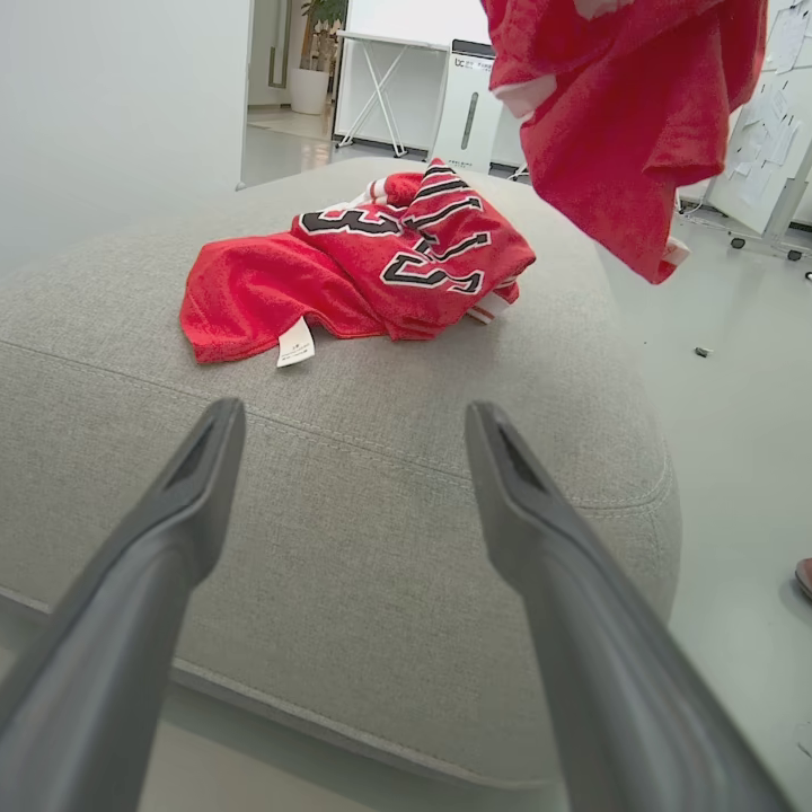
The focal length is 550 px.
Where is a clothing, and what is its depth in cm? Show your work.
Pixel: (385, 263)
Edges: (189, 340), (506, 221)
Span in the image = √((506 - 189)² + (340 - 221)²) = 339 px
Physical span ≈ 21.8 cm
Distance from the camera = focal length · physical span / span in the image = 550 · 21.8 / 339 = 35.4 cm
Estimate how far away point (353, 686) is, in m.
0.34
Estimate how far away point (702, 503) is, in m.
0.82
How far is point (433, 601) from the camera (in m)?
0.30
